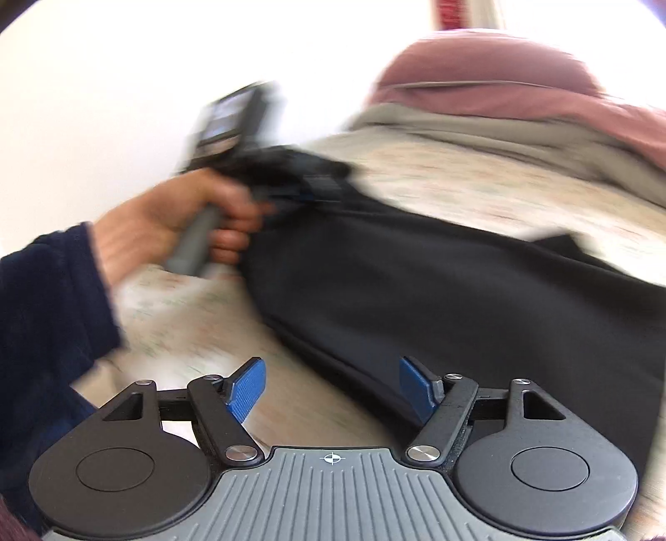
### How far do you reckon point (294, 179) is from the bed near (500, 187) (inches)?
Close to 13.4 inches.

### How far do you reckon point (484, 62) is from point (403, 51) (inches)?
Close to 9.8 inches.

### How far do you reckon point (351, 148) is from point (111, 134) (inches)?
Close to 27.5 inches.

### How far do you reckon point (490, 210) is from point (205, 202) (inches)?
Close to 13.7 inches.

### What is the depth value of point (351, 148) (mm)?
Close to 673 millimeters.

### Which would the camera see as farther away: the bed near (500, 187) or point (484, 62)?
It would be point (484, 62).

